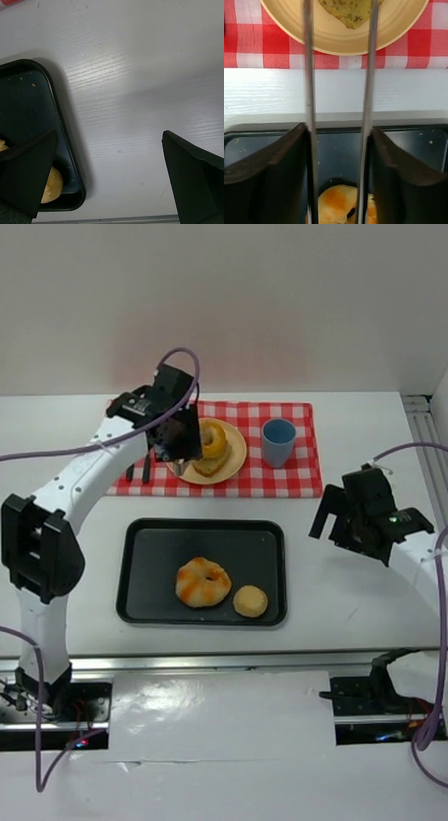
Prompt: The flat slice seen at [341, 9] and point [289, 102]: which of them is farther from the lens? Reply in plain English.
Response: When the flat slice seen at [341, 9] and point [289, 102] are compared by camera distance, the farther is point [289, 102].

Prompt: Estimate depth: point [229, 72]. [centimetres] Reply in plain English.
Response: The camera sees point [229, 72] at a depth of 28.6 cm.

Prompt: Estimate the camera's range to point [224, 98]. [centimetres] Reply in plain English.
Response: The camera is separated from point [224, 98] by 29.4 cm.

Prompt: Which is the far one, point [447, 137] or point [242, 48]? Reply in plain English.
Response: Of point [447, 137] and point [242, 48], the more remote from the camera is point [447, 137].

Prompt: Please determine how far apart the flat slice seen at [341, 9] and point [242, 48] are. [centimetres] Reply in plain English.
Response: The distance from the flat slice seen at [341, 9] to point [242, 48] is 11.5 cm.

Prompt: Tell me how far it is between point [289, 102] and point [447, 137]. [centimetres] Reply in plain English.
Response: The estimated distance from point [447, 137] to point [289, 102] is 22.9 cm.

